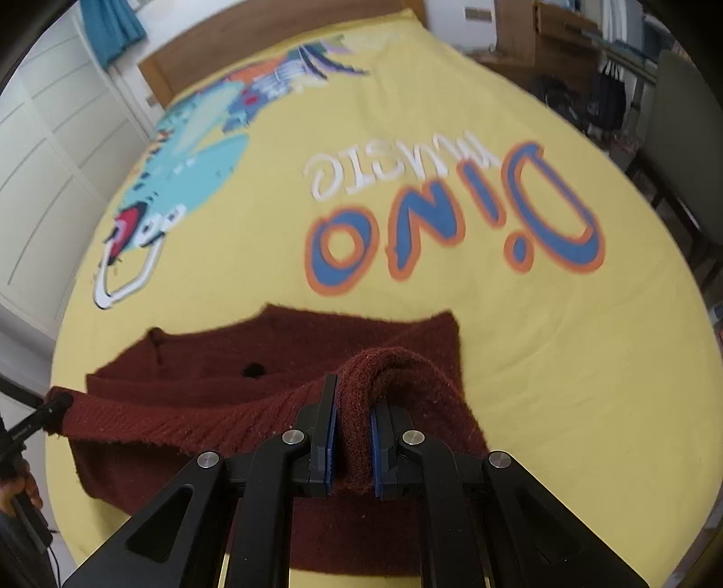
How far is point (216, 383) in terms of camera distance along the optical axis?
0.732 feet

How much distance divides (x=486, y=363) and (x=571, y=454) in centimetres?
11.5

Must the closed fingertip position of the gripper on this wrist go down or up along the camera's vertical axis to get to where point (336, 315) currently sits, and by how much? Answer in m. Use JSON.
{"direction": "up", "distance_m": 0.032}

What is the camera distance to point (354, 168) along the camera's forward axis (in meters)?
0.352

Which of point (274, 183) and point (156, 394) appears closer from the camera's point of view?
point (156, 394)

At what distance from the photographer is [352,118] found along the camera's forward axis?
17.49 inches

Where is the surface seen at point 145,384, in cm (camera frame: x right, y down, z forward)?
(-23.6, 8.3, 23.6)

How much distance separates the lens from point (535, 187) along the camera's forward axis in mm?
278

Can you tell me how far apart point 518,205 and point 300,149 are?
36.0 cm

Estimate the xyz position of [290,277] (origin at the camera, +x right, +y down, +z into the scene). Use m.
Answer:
(-0.070, -0.034, 0.285)

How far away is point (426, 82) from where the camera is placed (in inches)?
19.83

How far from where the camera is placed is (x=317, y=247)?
0.295 m

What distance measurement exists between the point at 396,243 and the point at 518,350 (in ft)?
0.509

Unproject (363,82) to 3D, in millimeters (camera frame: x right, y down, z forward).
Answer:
(17, -606, 558)

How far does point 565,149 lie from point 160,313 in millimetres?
686

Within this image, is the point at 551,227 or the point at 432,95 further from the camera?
the point at 432,95

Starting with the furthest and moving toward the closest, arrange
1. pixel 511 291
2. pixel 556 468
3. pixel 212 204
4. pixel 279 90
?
pixel 279 90 > pixel 212 204 > pixel 511 291 > pixel 556 468

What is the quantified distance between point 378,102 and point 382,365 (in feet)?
1.916

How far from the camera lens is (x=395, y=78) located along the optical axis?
0.541m

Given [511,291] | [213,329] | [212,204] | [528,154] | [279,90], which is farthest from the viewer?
[279,90]

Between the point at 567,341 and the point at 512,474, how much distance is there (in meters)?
0.198

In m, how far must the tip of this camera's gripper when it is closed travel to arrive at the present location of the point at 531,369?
0.156

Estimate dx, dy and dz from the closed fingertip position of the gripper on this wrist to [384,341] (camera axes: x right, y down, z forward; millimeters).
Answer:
(21, -12, 89)

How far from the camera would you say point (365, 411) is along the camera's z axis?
0.093 metres

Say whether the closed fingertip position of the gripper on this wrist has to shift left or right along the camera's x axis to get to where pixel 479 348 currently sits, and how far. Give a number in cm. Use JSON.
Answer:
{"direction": "right", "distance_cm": 9.9}

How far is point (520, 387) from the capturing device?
190 millimetres

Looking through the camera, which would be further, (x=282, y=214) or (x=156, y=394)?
(x=282, y=214)
